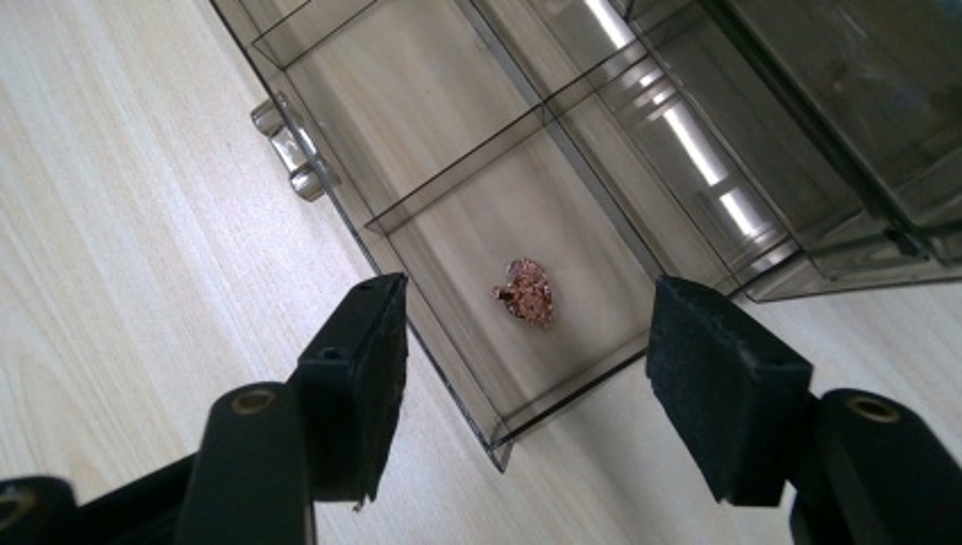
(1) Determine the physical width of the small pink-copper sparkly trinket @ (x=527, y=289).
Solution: Something like 1.7 centimetres.
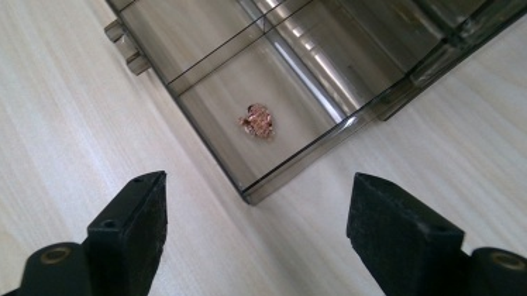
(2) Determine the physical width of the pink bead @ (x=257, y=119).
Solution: Something like 1.8 centimetres.
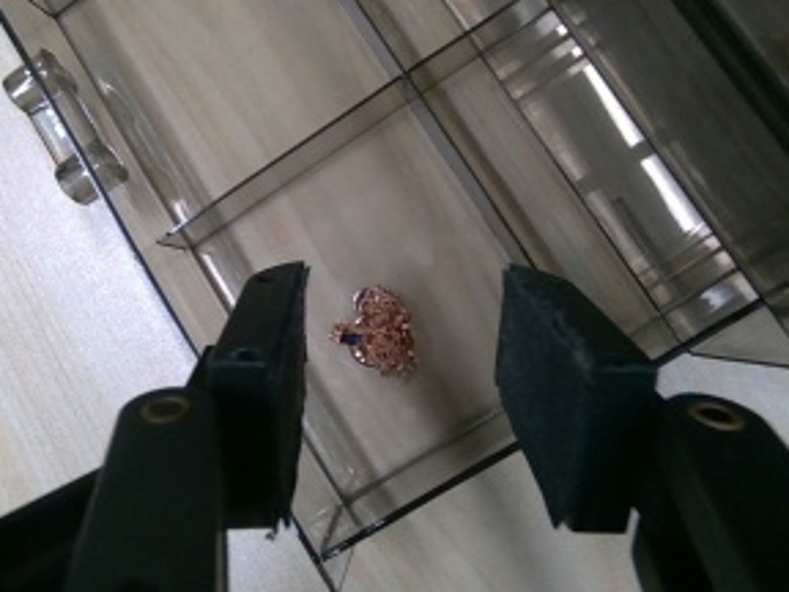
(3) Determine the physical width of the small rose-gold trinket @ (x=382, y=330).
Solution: Something like 2.0 centimetres.
